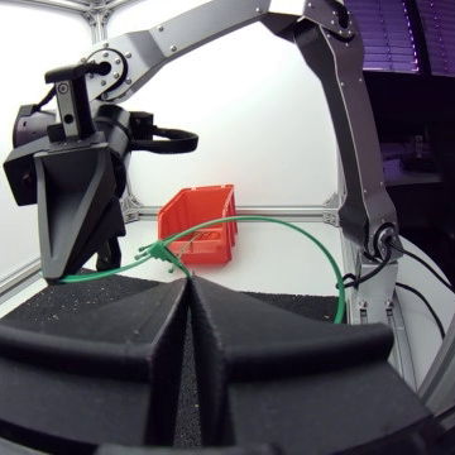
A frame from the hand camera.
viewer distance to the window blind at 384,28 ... 170.2 cm
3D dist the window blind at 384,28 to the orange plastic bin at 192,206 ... 248.5 cm
